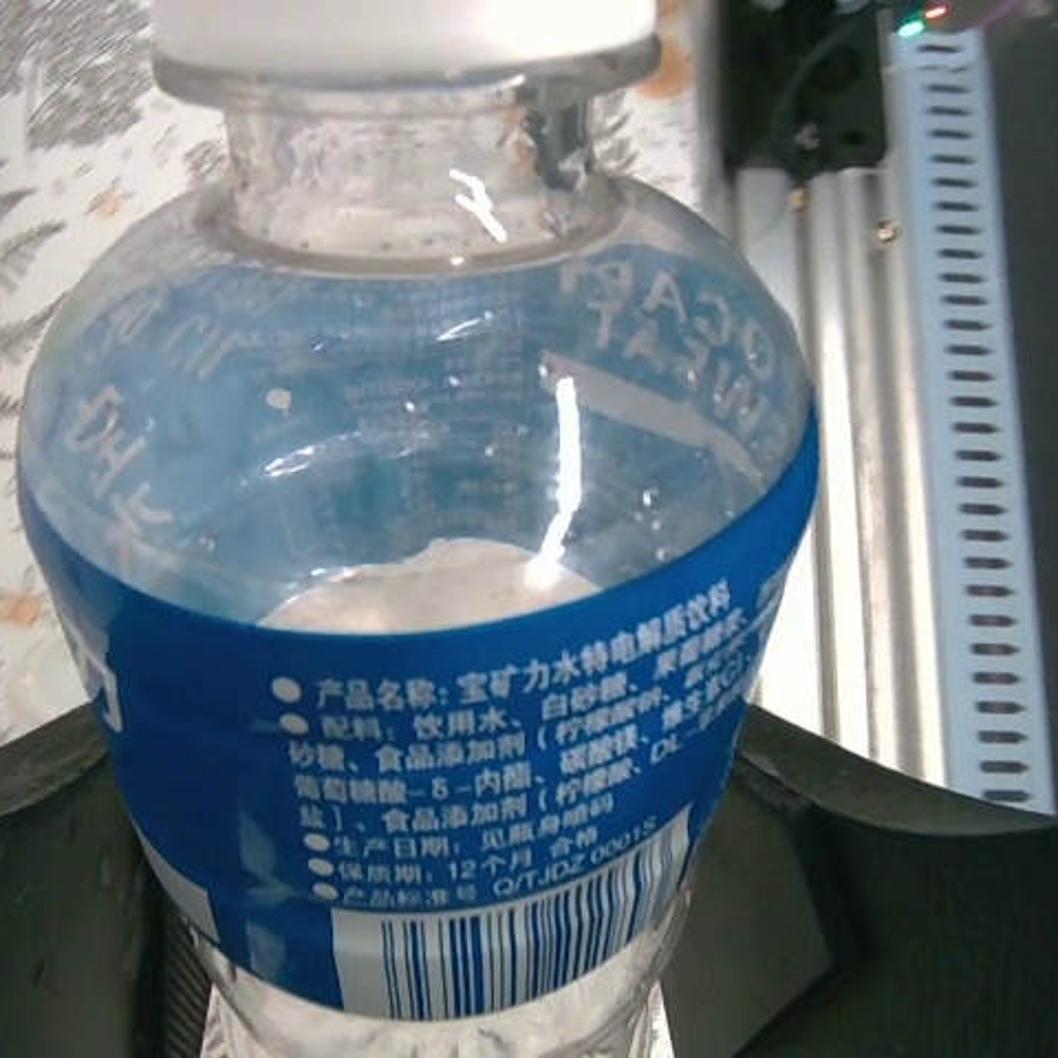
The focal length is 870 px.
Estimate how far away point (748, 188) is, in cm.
36.1
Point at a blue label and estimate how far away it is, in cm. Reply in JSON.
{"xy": [424, 825], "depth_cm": 5.4}
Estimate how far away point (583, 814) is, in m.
0.06
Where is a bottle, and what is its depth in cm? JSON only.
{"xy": [419, 439], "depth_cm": 5.4}
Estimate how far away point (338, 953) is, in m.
0.06
